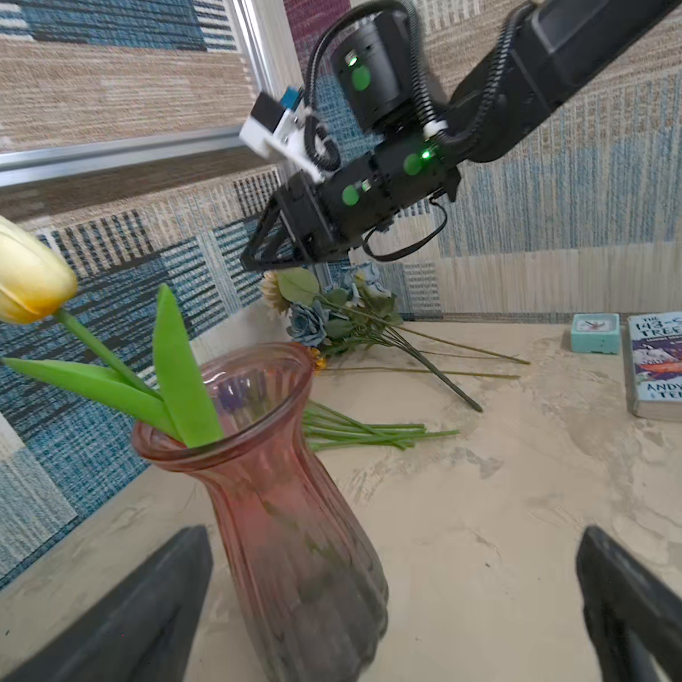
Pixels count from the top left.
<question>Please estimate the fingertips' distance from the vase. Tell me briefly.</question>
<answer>Estimated at 17.6 centimeters.</answer>
